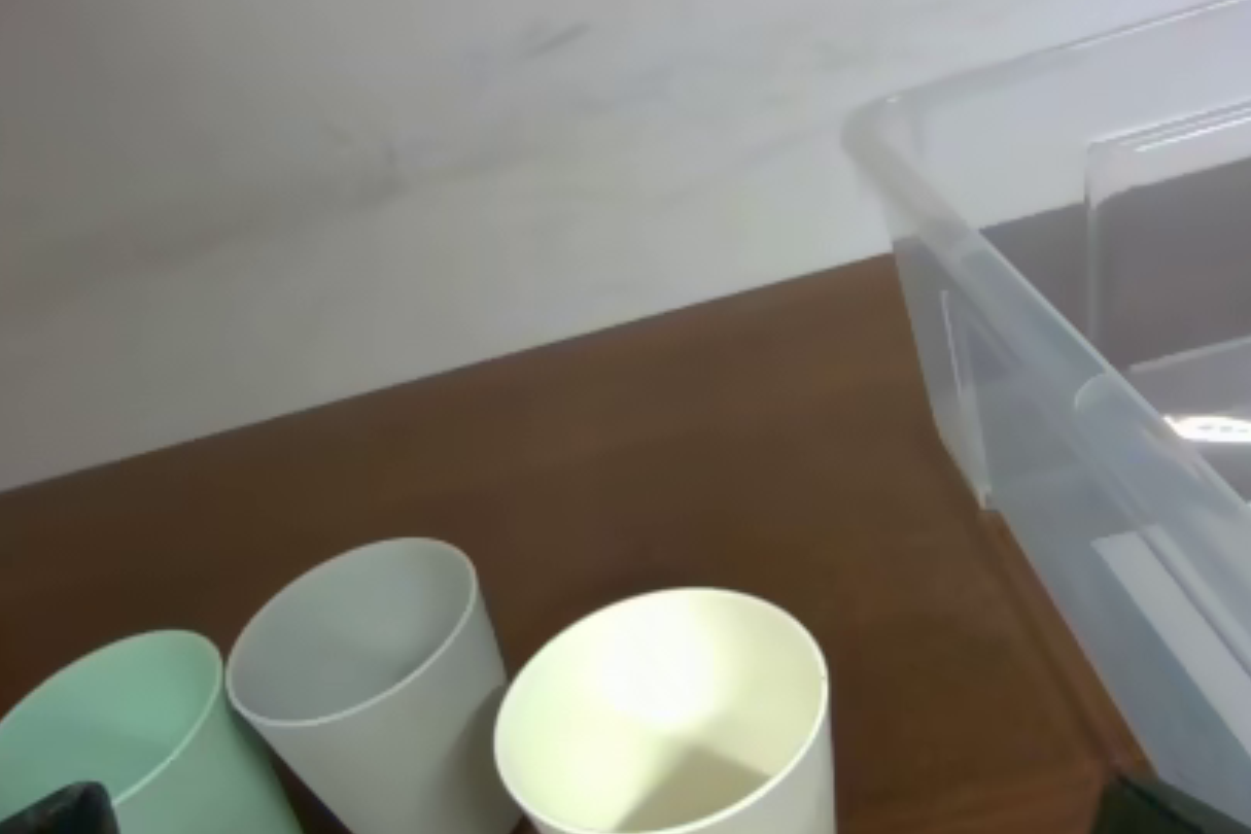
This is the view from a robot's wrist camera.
A string stretched from the white cup seen at (362, 656) to the mint green cup seen at (125, 724) would measure 7.9 cm.
Width-wise, the white cup seen at (362, 656) comes in at 6.7 cm.
The estimated depth of the white cup seen at (362, 656) from the camera is 33.2 cm.
Judging from the image, the white cup seen at (362, 656) is about 10.1 cm long.
